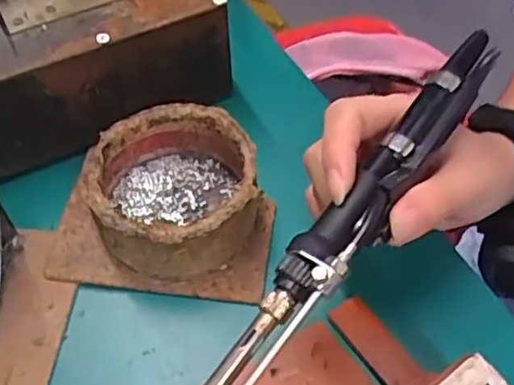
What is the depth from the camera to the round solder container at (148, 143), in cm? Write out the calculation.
Edge pixels: (85, 193), (262, 193)
Physical size across the view ≈ 9.0 cm
Size in the image = 262 - 85 = 177 px
Focal length ≈ 620 px
Distance from the camera = focal length × physical size / size in the image = 620 × 9.0 / 177 = 31.5 cm
